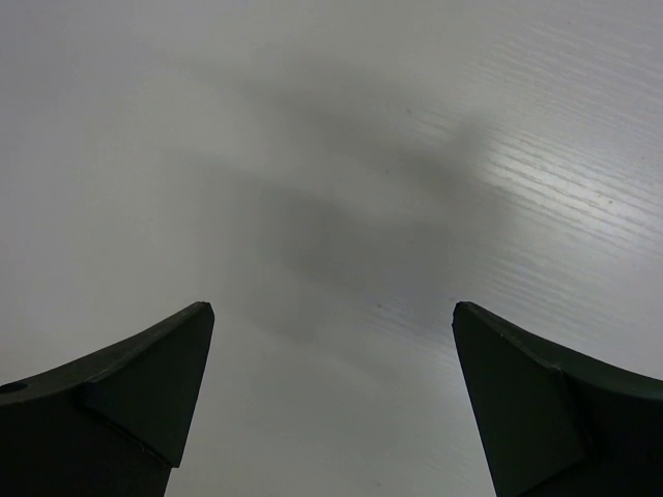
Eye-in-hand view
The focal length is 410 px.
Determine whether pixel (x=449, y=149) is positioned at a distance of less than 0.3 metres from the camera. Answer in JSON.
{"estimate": true}
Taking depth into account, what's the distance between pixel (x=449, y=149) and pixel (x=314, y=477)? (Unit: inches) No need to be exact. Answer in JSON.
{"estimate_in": 9}
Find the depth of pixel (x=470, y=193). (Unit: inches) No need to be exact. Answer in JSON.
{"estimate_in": 8}
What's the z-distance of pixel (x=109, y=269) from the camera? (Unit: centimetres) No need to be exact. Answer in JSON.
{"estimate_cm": 28}
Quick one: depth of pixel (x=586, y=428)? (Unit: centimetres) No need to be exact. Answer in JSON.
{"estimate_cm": 7}
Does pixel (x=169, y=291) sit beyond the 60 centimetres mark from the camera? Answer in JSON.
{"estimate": false}
